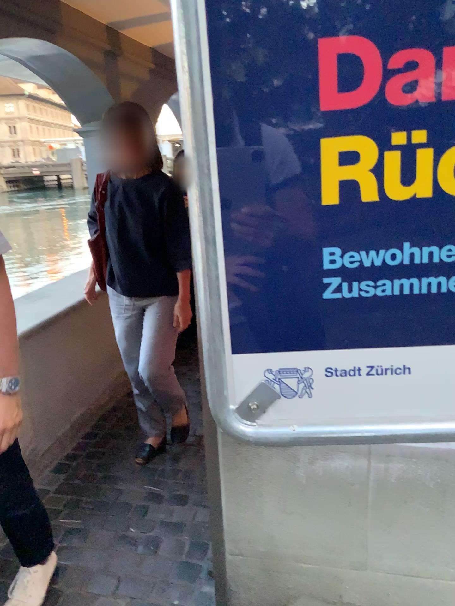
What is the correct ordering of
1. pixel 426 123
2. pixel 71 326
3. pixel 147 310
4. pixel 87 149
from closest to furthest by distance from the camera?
pixel 426 123 < pixel 147 310 < pixel 71 326 < pixel 87 149

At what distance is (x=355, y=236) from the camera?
1.85ft

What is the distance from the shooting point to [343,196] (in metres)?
0.55

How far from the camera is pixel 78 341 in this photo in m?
2.64

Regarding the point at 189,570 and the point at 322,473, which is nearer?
the point at 322,473

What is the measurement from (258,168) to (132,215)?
5.39ft

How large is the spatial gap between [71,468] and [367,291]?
7.19 ft

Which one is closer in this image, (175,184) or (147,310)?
(175,184)

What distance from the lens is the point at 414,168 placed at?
0.54 meters

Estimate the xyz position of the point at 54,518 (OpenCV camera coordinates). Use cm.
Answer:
(-68, 88, 201)

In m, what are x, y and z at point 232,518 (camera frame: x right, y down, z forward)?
(0.02, 0.60, 1.37)

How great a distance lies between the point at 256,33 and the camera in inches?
20.2

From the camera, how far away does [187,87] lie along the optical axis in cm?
58

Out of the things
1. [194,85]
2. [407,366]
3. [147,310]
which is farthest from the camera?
[147,310]

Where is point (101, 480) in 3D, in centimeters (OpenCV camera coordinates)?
(-57, 84, 230)

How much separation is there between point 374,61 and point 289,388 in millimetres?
375

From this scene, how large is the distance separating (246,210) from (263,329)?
14cm

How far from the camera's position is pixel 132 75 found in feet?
10.7

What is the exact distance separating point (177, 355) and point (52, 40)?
164 cm

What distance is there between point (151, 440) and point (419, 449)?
4.95ft

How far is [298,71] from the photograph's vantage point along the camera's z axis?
523 millimetres

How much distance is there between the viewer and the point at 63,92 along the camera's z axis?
3076mm
